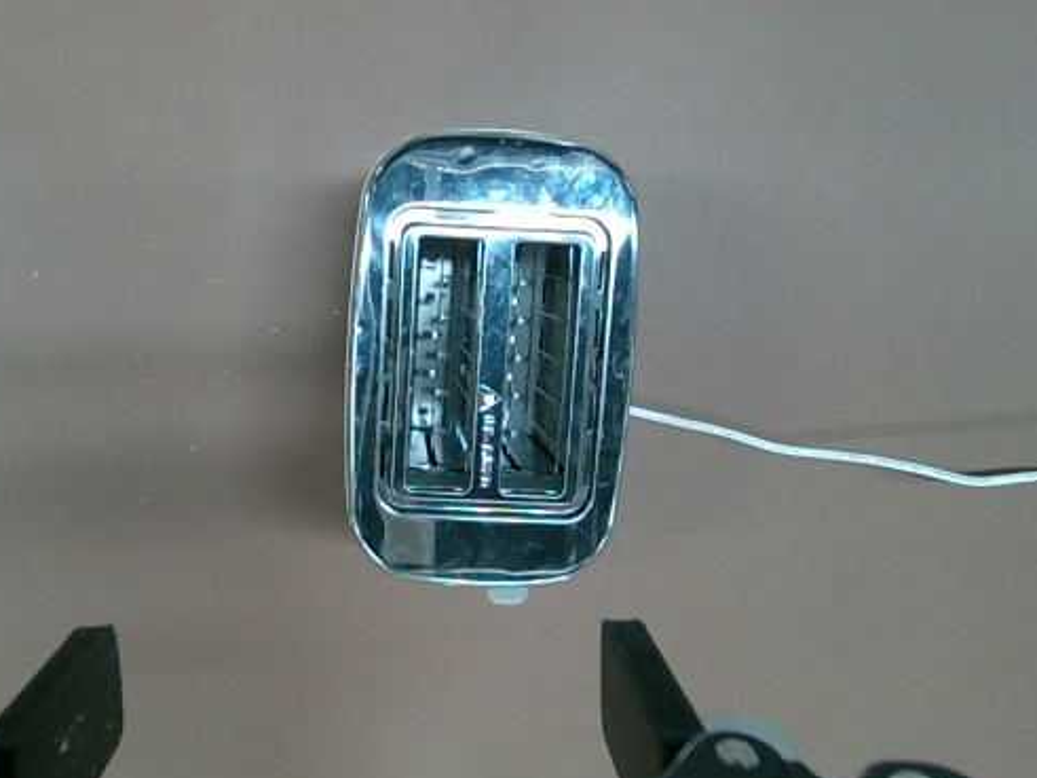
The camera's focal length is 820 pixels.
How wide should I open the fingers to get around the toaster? 155 millimetres
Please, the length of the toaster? I'd put the toaster at 252 millimetres.
